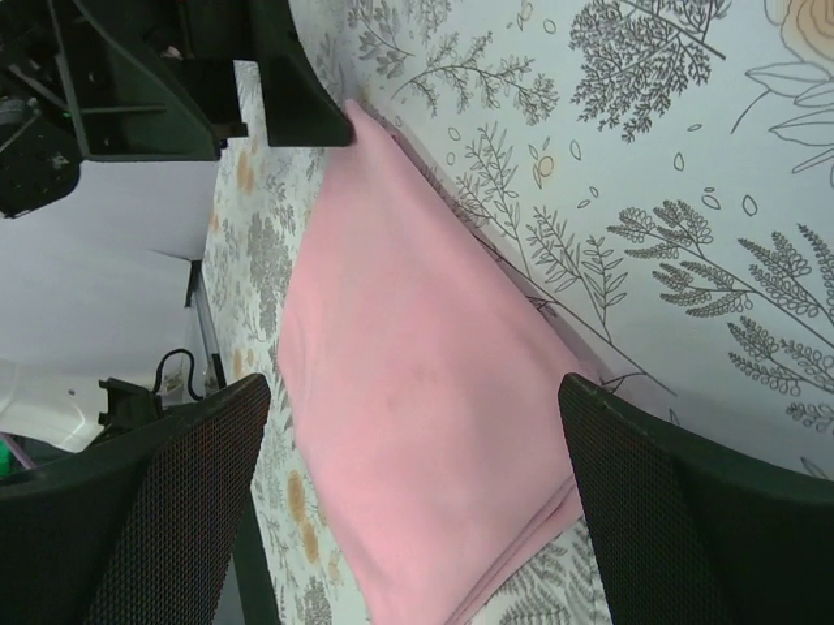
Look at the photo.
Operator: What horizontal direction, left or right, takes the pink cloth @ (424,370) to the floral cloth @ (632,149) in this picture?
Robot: right
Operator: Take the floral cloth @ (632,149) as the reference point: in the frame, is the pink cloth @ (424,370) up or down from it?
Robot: down
